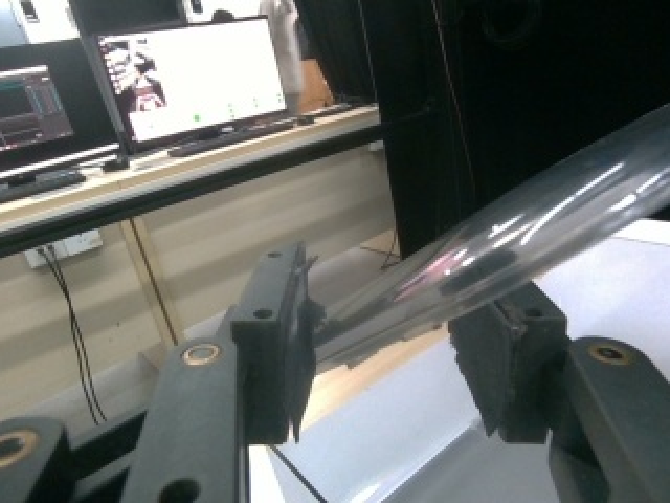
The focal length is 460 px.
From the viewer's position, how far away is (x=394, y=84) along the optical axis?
4.216 feet

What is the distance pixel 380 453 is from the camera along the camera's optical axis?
0.901 feet

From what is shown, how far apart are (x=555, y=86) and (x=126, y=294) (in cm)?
129.7

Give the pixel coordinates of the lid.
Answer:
[562,210]

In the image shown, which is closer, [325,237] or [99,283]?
[99,283]

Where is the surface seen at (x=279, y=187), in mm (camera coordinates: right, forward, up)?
(-185, 1516, 212)

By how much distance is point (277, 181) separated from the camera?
1.507 metres

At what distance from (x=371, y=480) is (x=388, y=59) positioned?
1.209m

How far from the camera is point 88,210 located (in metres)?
0.850

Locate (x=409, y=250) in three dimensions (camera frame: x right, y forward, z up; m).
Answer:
(0.238, 1.460, 0.003)

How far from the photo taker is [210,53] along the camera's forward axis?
1.560 m

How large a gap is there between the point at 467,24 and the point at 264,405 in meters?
1.403

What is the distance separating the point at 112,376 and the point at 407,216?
1.068m

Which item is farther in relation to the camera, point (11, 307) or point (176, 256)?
point (176, 256)

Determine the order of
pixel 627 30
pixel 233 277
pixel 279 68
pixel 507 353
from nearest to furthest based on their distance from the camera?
pixel 507 353 < pixel 627 30 < pixel 233 277 < pixel 279 68

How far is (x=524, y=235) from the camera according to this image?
73 millimetres

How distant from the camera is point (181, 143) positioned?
1.579 m

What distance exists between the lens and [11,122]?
1.314 meters
